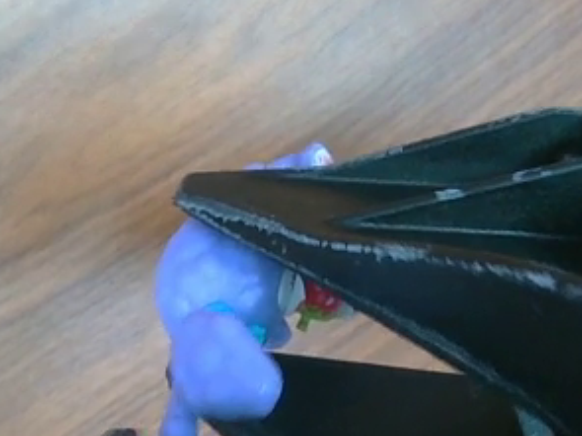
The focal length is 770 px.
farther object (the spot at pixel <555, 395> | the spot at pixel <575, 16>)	The spot at pixel <575, 16>.
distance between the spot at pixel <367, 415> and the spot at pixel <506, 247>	0.038 m.
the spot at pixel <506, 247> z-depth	0.137 m.
